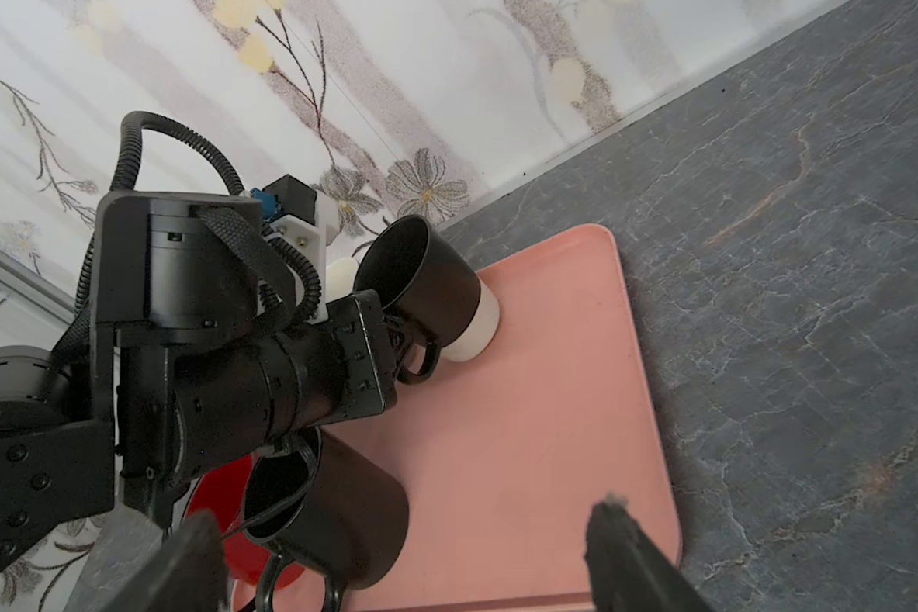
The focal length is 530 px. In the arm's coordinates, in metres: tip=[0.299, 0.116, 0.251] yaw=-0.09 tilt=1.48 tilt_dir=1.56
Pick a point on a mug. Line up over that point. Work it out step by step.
Mug: at (342, 524)
Where the gripper would land: below the picture
Gap right in the picture ≈ -0.194 m
Gap up in the picture ≈ 0.146 m
Picture right, in the arm's axes = (cos(yaw), sin(yaw)) = (cos(-0.09), sin(-0.09)) = (0.996, -0.090)
Picture up, in the arm's axes = (-sin(yaw), cos(yaw)) = (0.090, 0.996)
Move = gap right · picture right + gap up · picture up = -0.194 · (0.996, -0.090) + 0.146 · (0.090, 0.996) = (-0.180, 0.163) m
Target = tip + move = (0.299, 0.116) + (-0.180, 0.163) = (0.119, 0.279) m
Length of the move = √((-0.180)² + 0.163²) = 0.243 m
Lined up before the move (within 0.02 m)? 0.243 ≥ 0.02, so no
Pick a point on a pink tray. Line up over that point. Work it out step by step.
Pink tray: at (523, 434)
Where the gripper would land: below the picture
Gap right in the picture ≈ -0.076 m
Gap up in the picture ≈ 0.189 m
Picture right, in the arm's axes = (cos(yaw), sin(yaw)) = (cos(-0.09), sin(-0.09)) = (0.996, -0.090)
Picture up, in the arm's axes = (-sin(yaw), cos(yaw)) = (0.090, 0.996)
Move = gap right · picture right + gap up · picture up = -0.076 · (0.996, -0.090) + 0.189 · (0.090, 0.996) = (-0.059, 0.195) m
Target = tip + move = (0.299, 0.116) + (-0.059, 0.195) = (0.240, 0.311) m
Length of the move = √((-0.059)² + 0.195²) = 0.204 m
Lined up before the move (within 0.02 m)? 0.204 ≥ 0.02, so no
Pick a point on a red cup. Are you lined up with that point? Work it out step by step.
Red cup: at (223, 492)
Where the gripper would land: below the picture
Gap right in the picture ≈ -0.339 m
Gap up in the picture ≈ 0.221 m
Picture right, in the arm's axes = (cos(yaw), sin(yaw)) = (cos(-0.09), sin(-0.09)) = (0.996, -0.090)
Picture up, in the arm's axes = (-sin(yaw), cos(yaw)) = (0.090, 0.996)
Move = gap right · picture right + gap up · picture up = -0.339 · (0.996, -0.090) + 0.221 · (0.090, 0.996) = (-0.318, 0.251) m
Target = tip + move = (0.299, 0.116) + (-0.318, 0.251) = (-0.019, 0.367) m
Length of the move = √((-0.318)² + 0.251²) = 0.405 m
Lined up (within 0.02 m)? 0.405 ≥ 0.02, so no
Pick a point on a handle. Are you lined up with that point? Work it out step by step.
Handle: at (280, 560)
Where the gripper would land: below the picture
Gap right in the picture ≈ -0.233 m
Gap up in the picture ≈ 0.130 m
Picture right, in the arm's axes = (cos(yaw), sin(yaw)) = (cos(-0.09), sin(-0.09)) = (0.996, -0.090)
Picture up, in the arm's axes = (-sin(yaw), cos(yaw)) = (0.090, 0.996)
Move = gap right · picture right + gap up · picture up = -0.233 · (0.996, -0.090) + 0.130 · (0.090, 0.996) = (-0.220, 0.150) m
Target = tip + move = (0.299, 0.116) + (-0.220, 0.150) = (0.079, 0.266) m
Length of the move = √((-0.220)² + 0.150²) = 0.266 m
Lined up (within 0.02 m)? 0.266 ≥ 0.02, so no
